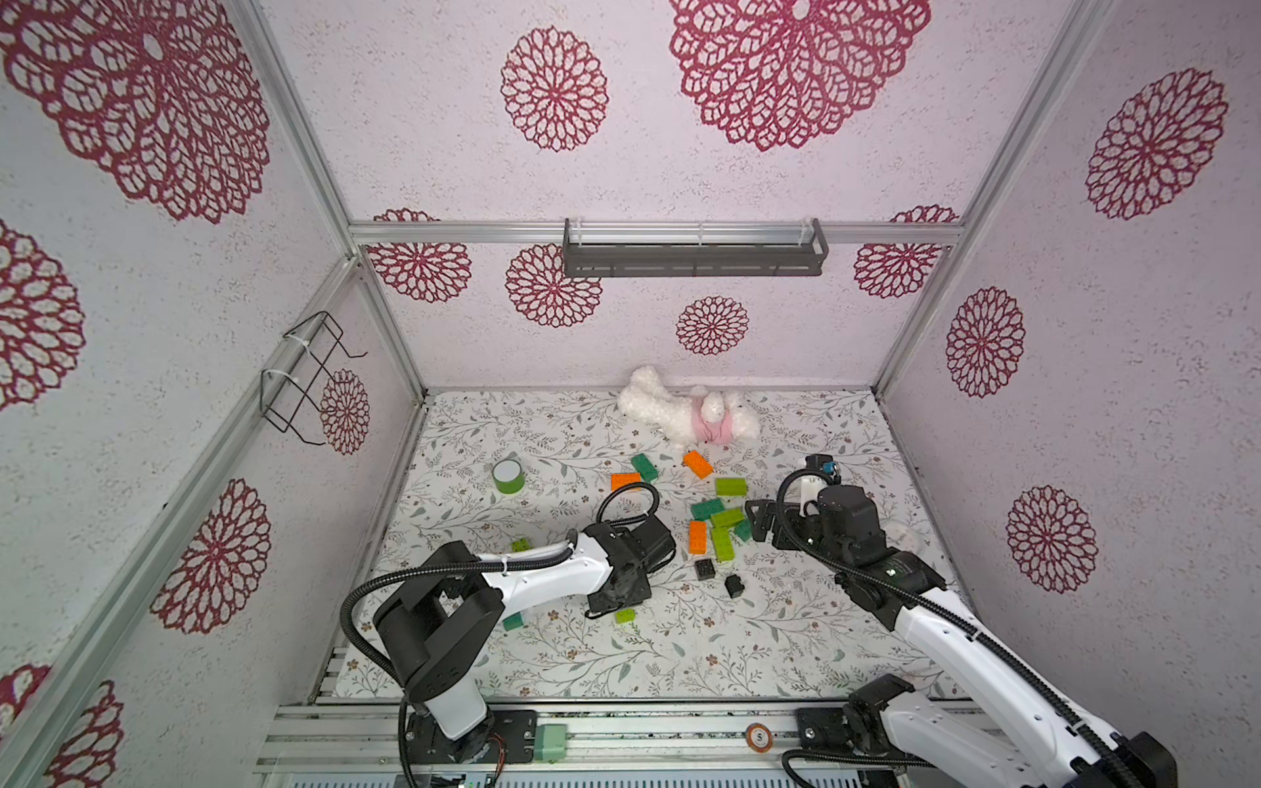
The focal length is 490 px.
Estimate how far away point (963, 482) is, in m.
1.006
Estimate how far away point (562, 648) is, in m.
0.843
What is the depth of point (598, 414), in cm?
118.8
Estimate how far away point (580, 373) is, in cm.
124.8
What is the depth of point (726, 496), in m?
1.040
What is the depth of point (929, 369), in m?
1.101
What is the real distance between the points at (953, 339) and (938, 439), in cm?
22.0
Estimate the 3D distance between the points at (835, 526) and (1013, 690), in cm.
22.3
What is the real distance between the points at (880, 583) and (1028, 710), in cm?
15.7
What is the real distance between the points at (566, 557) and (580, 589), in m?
0.062
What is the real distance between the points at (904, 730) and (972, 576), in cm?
50.5
